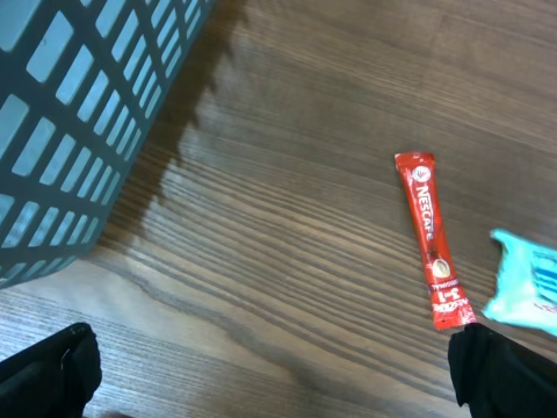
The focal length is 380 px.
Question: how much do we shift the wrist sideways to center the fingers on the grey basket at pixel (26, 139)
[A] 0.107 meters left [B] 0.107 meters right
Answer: A

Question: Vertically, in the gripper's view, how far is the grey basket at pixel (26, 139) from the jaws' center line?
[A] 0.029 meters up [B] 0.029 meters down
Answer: A

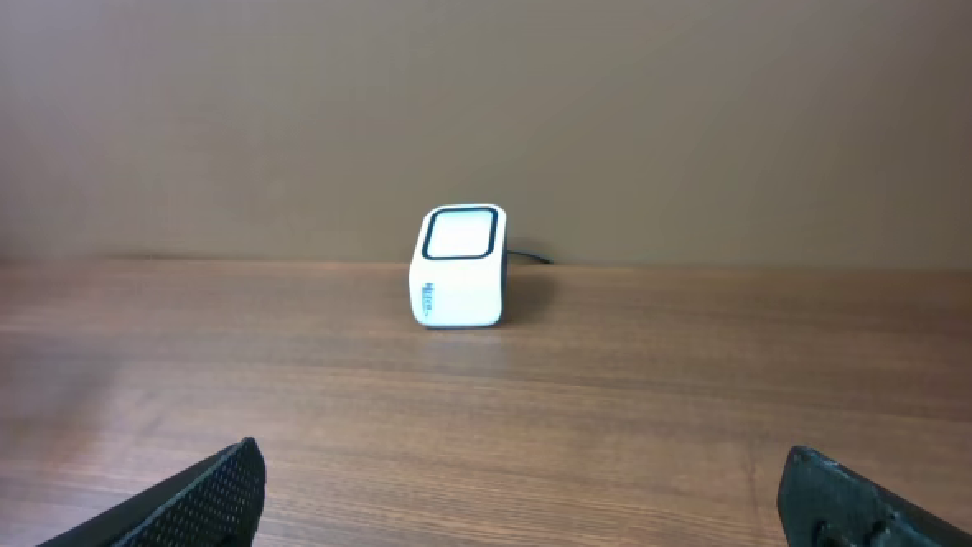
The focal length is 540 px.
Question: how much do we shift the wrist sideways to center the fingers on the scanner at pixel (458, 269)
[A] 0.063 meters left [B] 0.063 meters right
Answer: A

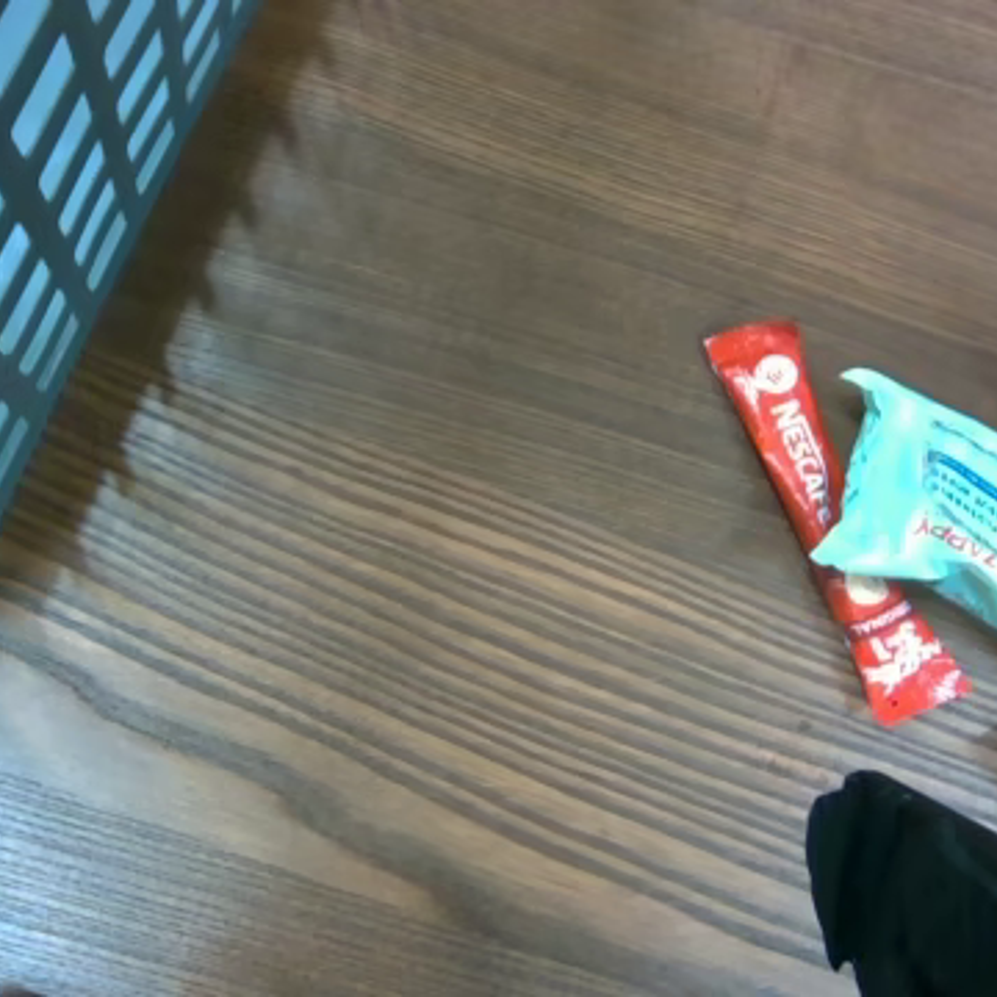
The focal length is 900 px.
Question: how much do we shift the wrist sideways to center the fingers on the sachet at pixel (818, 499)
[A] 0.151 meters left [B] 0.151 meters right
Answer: B

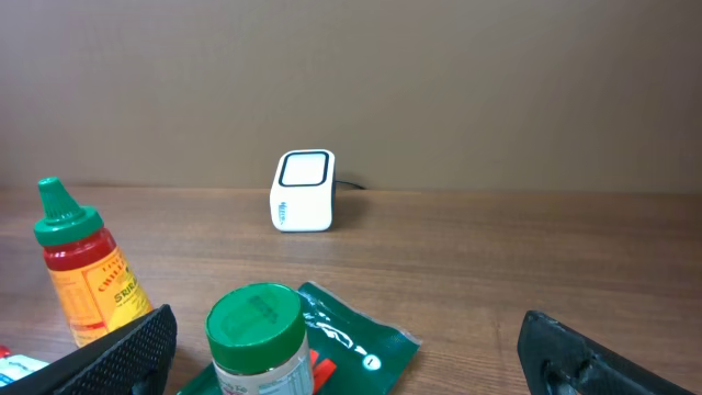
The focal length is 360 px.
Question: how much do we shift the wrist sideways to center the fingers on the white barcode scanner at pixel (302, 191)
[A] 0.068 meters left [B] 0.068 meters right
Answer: A

